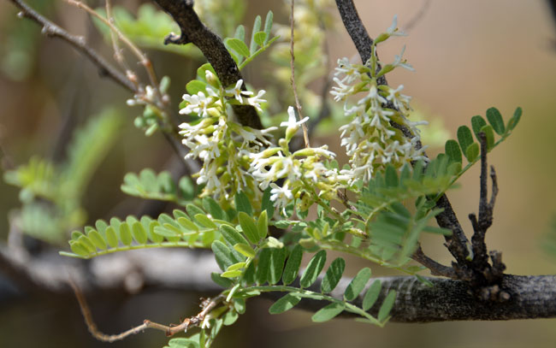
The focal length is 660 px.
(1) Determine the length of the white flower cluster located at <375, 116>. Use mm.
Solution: 37 mm
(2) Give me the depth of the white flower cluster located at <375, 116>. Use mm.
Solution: 182 mm
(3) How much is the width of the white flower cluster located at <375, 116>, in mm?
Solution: 23 mm
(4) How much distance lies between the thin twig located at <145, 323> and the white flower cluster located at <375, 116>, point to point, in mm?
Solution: 97 mm
